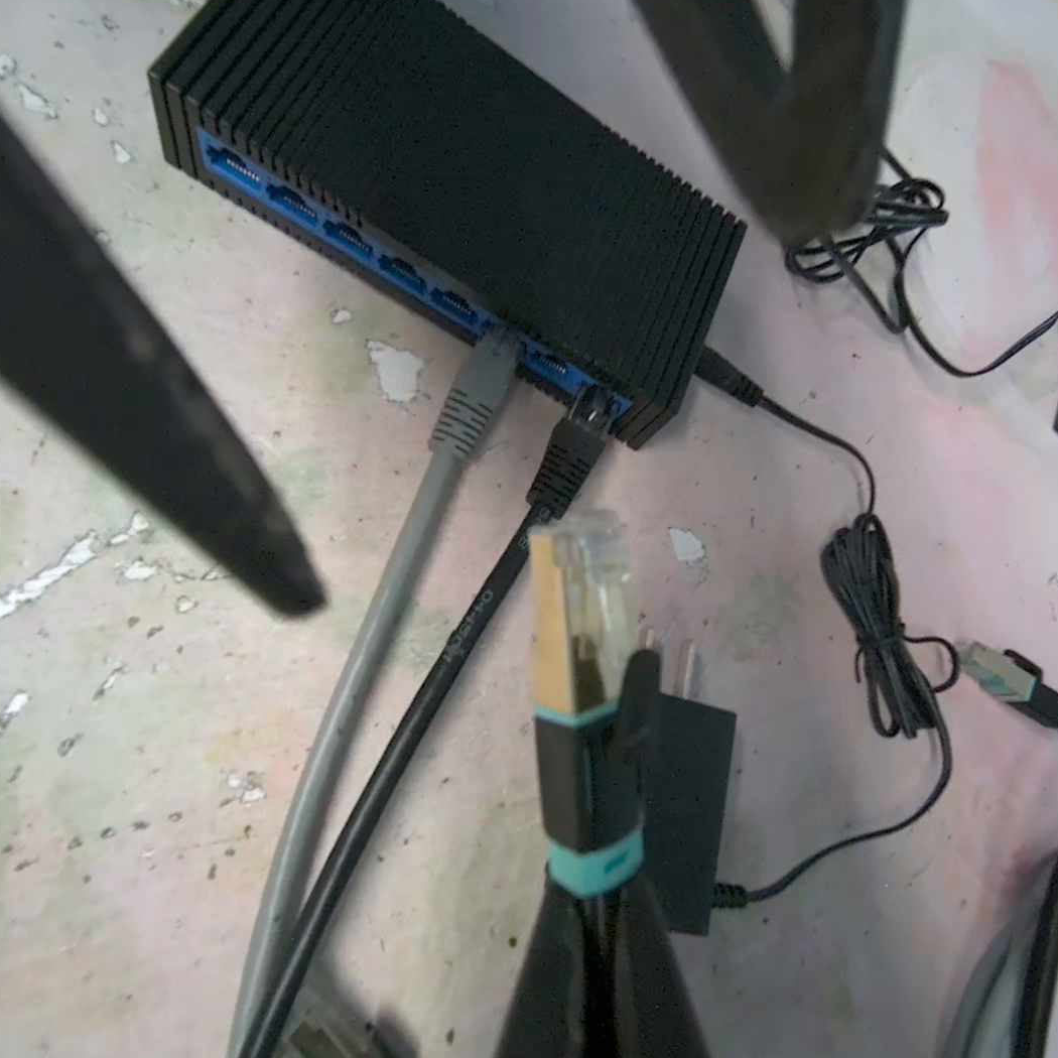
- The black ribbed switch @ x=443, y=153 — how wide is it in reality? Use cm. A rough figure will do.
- 7 cm
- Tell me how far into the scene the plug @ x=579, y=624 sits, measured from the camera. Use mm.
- 81 mm
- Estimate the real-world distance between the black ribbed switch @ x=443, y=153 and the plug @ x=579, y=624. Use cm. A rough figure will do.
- 14 cm
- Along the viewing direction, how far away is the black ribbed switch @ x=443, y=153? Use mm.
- 172 mm
